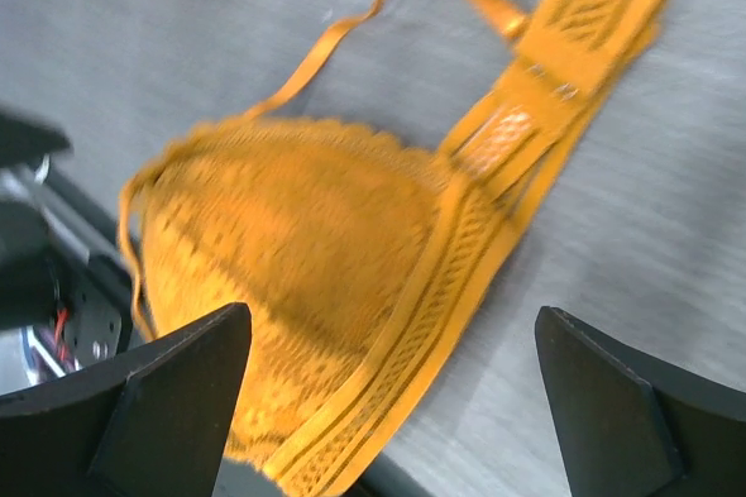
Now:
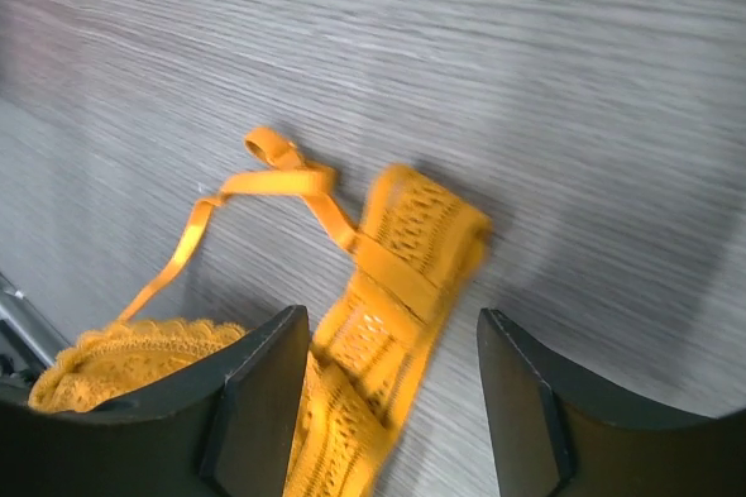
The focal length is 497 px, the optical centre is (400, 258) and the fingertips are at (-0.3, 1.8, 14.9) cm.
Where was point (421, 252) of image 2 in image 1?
[598, 25]
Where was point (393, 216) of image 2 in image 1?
out of view
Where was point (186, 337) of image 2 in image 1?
[311, 131]
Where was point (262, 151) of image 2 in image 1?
out of view
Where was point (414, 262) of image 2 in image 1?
[586, 39]
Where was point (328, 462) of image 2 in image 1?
[448, 261]
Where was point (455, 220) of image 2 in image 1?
out of view
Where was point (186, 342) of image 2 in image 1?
[311, 136]
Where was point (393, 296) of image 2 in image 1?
[552, 81]
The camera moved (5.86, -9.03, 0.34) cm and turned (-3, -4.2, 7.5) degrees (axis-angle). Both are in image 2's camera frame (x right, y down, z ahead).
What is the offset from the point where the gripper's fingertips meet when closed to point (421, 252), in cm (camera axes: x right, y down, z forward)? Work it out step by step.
Same point in image 1: (598, 25)
Lens distortion: small
Without the rotation = (598, 25) rotated by (3, 4.2, -7.5) degrees = (612, -44)
Shift in y = -44 - 252 = -296 px
Pixels from centre = -44 - 258 = -302 px
Depth = (focal length · move down - pixels from centre · move ahead) / shift = (497 · (-9.03) - (-302) · 0.34) / (-296) = (-4487.91 - (-102.68)) / (-296) = -4385.23 / (-296) = 14.8 cm
Right of the camera = (x - centre x) · depth / focal length = (421 - 400) · 14.8 / 497 = 0.6 cm
Down from the camera = (y - centre y) · depth / focal length = (252 - 258) · 14.8 / 497 = -0.2 cm
From the fingertips = (right, down, depth) - fingertips = (0.6, -0.2, 14.8) - (-0.3, 1.8, 14.9) = (0.9, -2.0, -0.1) cm
If I closed now, would that point be between the fingertips? maybe
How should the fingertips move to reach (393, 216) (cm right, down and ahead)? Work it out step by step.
Same point in image 1: out of view, so can't triangulate
Depth by eye ≈ 14.9 cm
Right of the camera = (x - centre x) · depth / focal length = (393 - 400) · 14.9 / 497 = -0.2 cm
Down from the camera = (y - centre y) · depth / focal length = (216 - 258) · 14.9 / 497 = -1.3 cm
From the fingertips = (right, down, depth) - fingertips = (-0.2, -1.3, 14.9) - (-0.3, 1.8, 14.9) = (0.1, -3.1, 0.0) cm
If I closed now, would that point be between the fingertips? no
